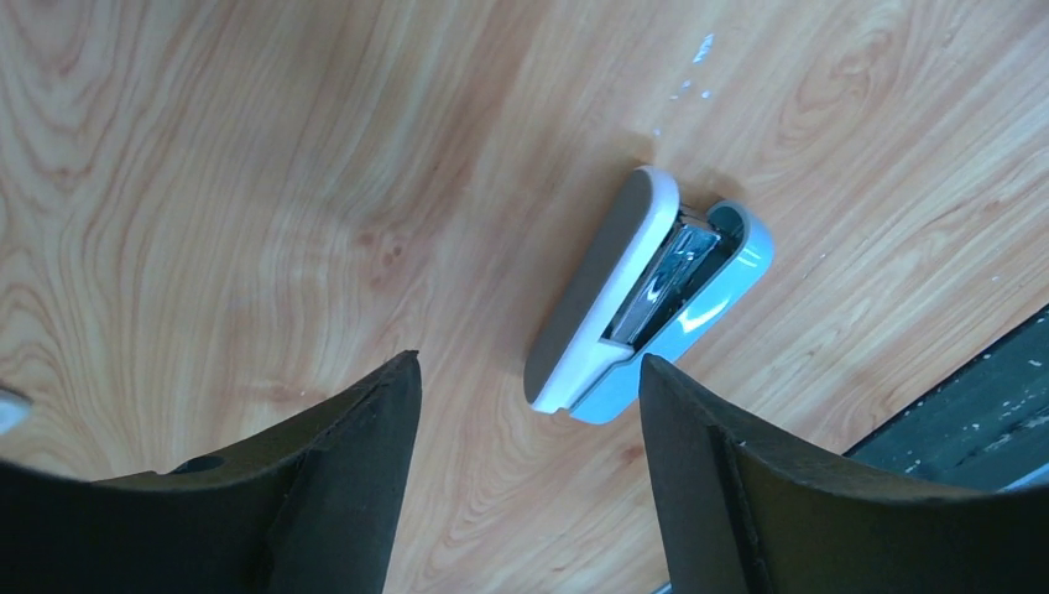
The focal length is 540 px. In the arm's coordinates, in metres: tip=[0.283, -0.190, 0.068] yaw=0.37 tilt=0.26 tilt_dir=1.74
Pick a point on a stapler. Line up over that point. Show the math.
Stapler: at (676, 260)
Spot straight below the gripper: (521, 252)
Gap right in the picture ≈ 0.050 m
Gap up in the picture ≈ 0.010 m
Picture right, in the arm's axes = (cos(yaw), sin(yaw)) = (cos(0.37), sin(0.37)) = (0.932, 0.362)
Picture up, in the arm's axes = (-sin(yaw), cos(yaw)) = (-0.362, 0.932)
Move = gap right × picture right + gap up × picture up = 0.050 × (0.932, 0.362) + 0.010 × (-0.362, 0.932) = (0.043, 0.027) m
New position = tip + move = (0.283, -0.190) + (0.043, 0.027) = (0.326, -0.163) m
Length of the move = √(0.043² + 0.027²) = 0.051 m
Lined up to begin with (within 0.02 m)? 0.051 ≥ 0.02, so no
